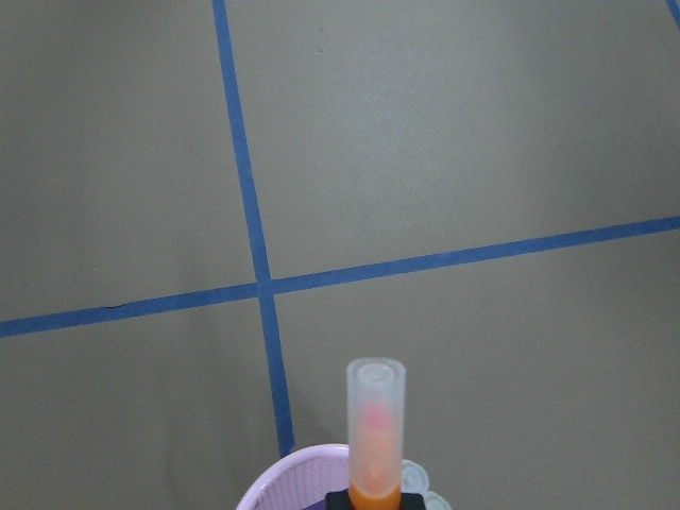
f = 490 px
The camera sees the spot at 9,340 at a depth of 0.31 metres.
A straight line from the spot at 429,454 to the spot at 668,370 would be 0.18 metres long.
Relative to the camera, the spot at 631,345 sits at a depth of 0.34 metres.
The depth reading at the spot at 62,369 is 0.30 metres.
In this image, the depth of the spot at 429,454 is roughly 0.30 metres.
